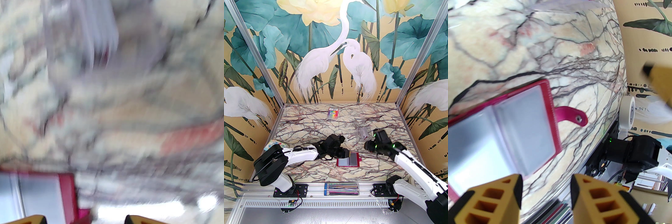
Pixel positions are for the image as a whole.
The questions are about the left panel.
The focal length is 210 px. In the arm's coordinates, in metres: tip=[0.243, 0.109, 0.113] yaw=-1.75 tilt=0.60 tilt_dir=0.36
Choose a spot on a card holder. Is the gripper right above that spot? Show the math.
Card holder: at (26, 201)
Where the gripper would land: (128, 159)
Error right in the picture ≈ -0.118 m
Error up in the picture ≈ -0.064 m
Picture right, in the arm's axes = (cos(yaw), sin(yaw)) = (cos(-1.75), sin(-1.75)) = (-0.178, -0.984)
Picture up, in the arm's axes = (-sin(yaw), cos(yaw)) = (0.984, -0.178)
Move = error right * picture right + error up * picture up = -0.118 * (-0.178, -0.984) + (-0.064) * (0.984, -0.178) = (-0.042, 0.128) m
New position = tip + move = (0.243, 0.109) + (-0.042, 0.128) = (0.201, 0.237) m
Distance to move = sqrt((-0.042)^2 + 0.128^2) = 0.135 m
Lined up (within 0.02 m)? 0.135 >= 0.02, so no
